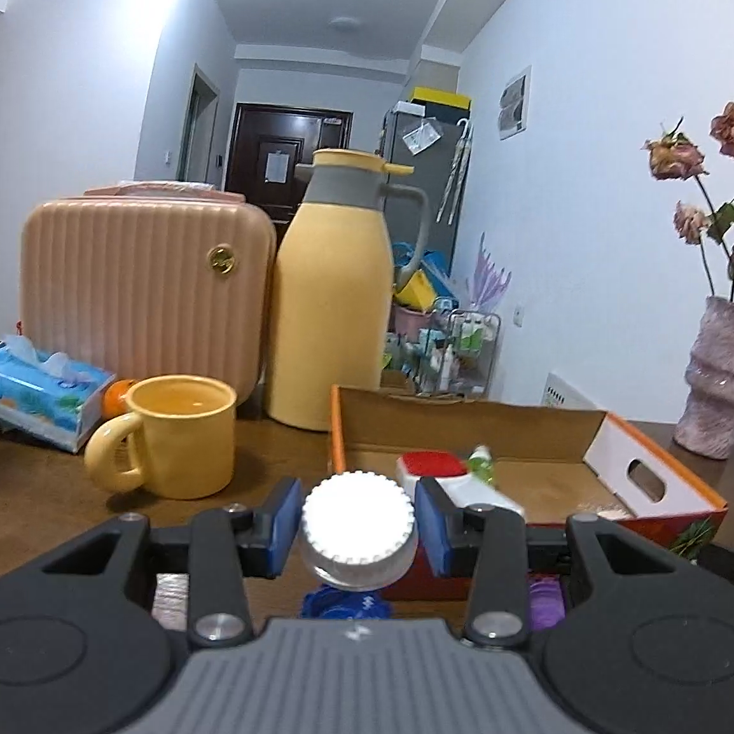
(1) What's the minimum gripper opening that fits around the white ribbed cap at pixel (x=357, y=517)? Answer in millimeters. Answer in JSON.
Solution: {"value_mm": 32}
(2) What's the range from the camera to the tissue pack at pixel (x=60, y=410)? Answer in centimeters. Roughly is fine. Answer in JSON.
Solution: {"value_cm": 38}
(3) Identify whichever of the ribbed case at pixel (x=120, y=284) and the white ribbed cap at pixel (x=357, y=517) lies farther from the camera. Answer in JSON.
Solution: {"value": "ribbed case"}
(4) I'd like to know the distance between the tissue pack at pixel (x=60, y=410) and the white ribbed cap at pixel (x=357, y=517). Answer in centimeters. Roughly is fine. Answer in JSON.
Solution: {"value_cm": 37}
